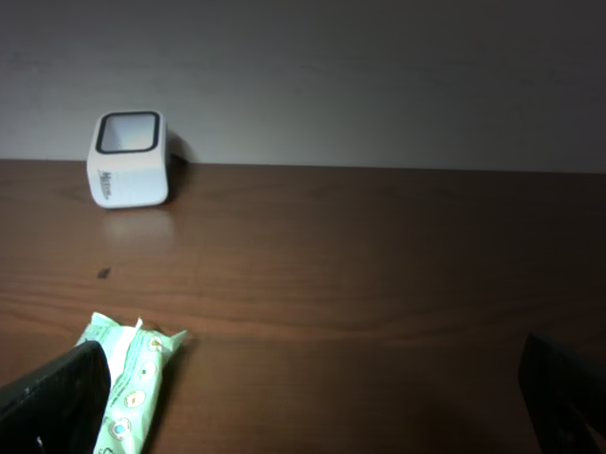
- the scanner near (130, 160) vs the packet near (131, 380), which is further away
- The scanner
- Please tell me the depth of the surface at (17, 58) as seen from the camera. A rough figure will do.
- 533 mm
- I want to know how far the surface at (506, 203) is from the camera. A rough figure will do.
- 507 mm
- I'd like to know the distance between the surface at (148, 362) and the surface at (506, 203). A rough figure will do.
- 446 mm
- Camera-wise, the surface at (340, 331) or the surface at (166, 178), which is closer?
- The surface at (340, 331)
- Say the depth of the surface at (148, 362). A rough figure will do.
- 258 mm
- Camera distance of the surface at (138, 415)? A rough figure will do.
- 236 mm
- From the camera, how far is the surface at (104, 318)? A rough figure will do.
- 305 mm
